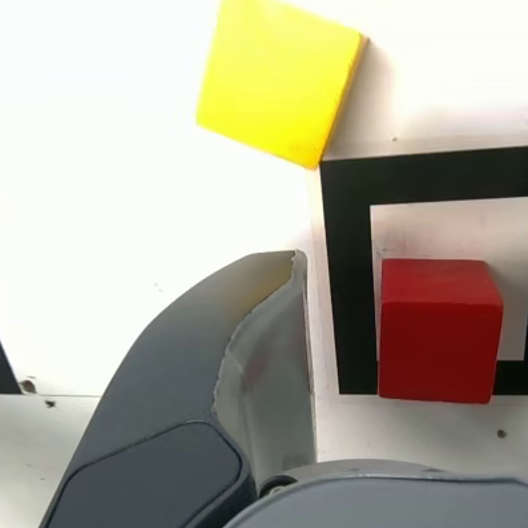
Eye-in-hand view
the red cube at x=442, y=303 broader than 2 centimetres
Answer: Yes.
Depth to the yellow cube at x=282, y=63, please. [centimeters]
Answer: Approx. 14.4 centimetres.
